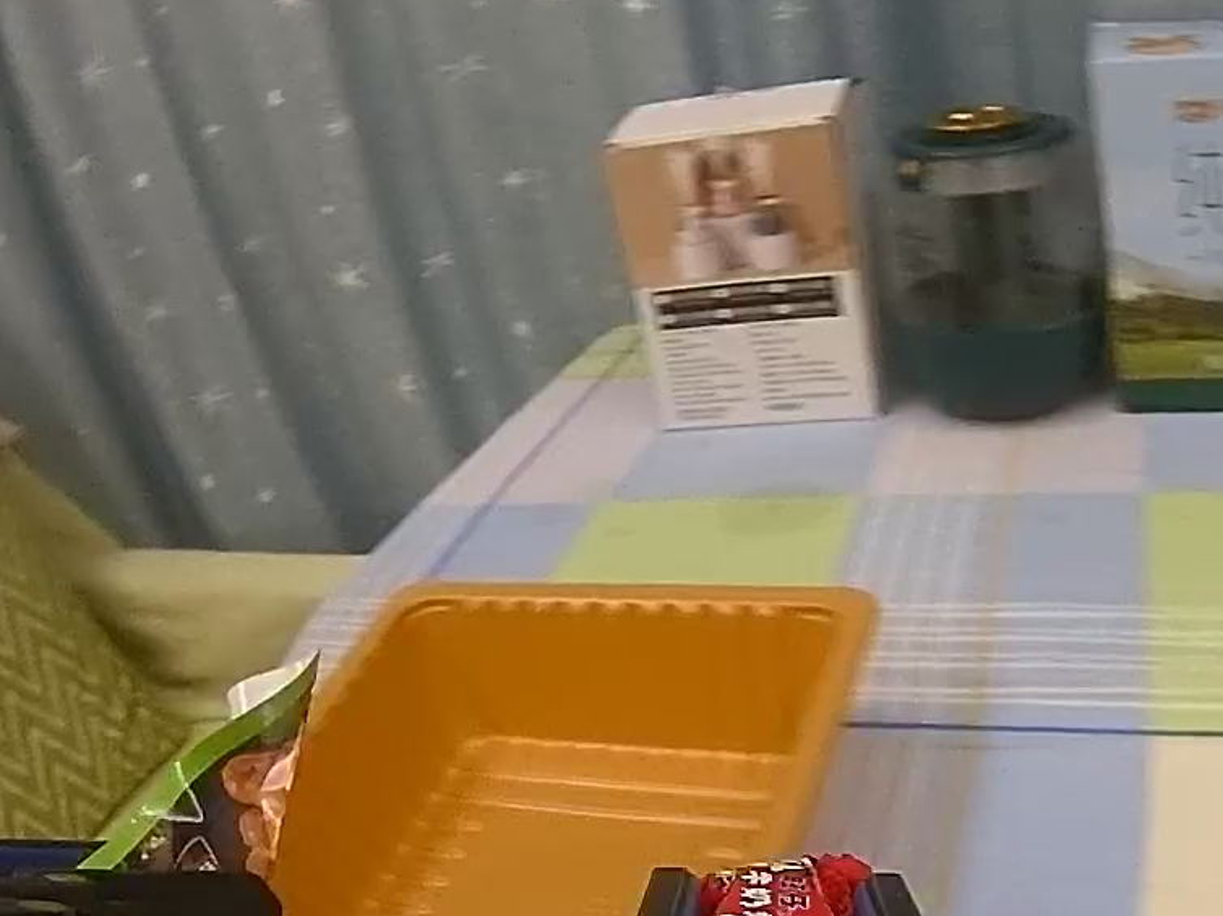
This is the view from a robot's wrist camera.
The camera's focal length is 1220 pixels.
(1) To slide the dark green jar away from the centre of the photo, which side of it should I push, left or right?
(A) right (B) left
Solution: (B) left
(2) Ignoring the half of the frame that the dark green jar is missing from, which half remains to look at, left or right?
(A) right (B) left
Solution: (A) right
